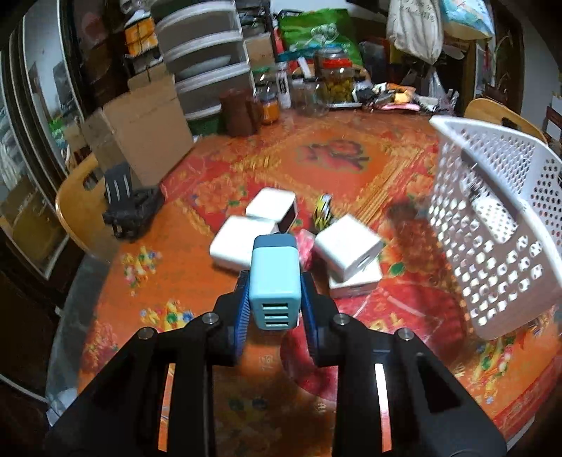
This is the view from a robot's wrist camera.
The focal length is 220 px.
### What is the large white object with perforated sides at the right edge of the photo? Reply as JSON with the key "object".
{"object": "basket"}

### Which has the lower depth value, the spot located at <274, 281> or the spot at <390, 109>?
spot located at <274, 281>

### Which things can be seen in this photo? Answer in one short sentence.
In view are a table with a patterned orange cover, a pale blue block, several small white blocky objects, a white basket, a cardboard box, jars, bags, chairs and a black gripper.

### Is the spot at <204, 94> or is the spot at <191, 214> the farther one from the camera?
spot at <204, 94>

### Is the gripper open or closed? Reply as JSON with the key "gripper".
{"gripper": "closed"}

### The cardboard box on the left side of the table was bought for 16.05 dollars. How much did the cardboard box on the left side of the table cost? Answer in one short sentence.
The cardboard box cost 16.05 dollars.

